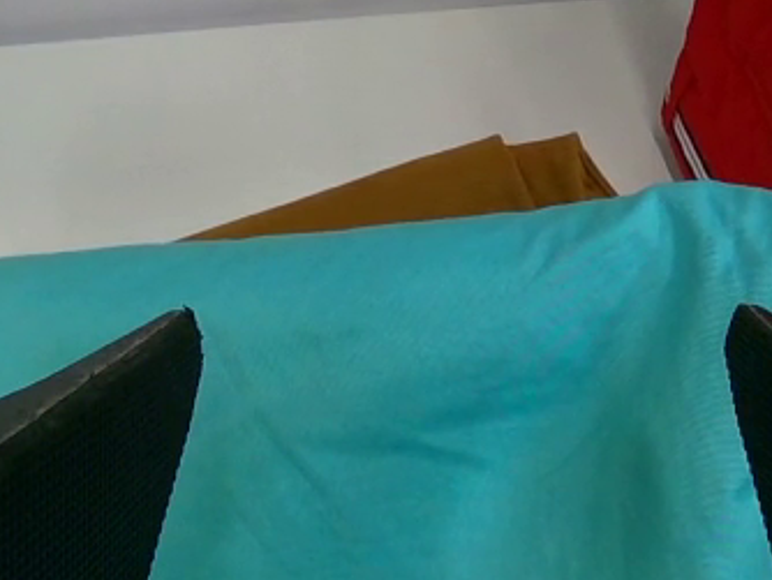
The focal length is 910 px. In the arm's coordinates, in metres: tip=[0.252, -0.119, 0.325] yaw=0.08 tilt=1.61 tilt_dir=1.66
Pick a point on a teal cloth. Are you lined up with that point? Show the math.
Teal cloth: pixel (417, 447)
Going straight down, the gripper lands at: (449, 554)
Offset right in the picture ≈ -0.008 m
Offset up in the picture ≈ 0.020 m
Picture right, in the arm's axes = (cos(yaw), sin(yaw)) = (cos(0.08), sin(0.08)) = (0.997, 0.080)
Picture up, in the arm's axes = (-sin(yaw), cos(yaw)) = (-0.080, 0.997)
Move = offset right × picture right + offset up × picture up = -0.008 × (0.997, 0.080) + 0.020 × (-0.080, 0.997) = (-0.010, 0.019) m
New position = tip + move = (0.252, -0.119) + (-0.010, 0.019) = (0.242, -0.100) m
Distance to move = √((-0.010)² + 0.019²) = 0.021 m
Lined up (within 0.02 m)? 0.021 ≥ 0.02, so no
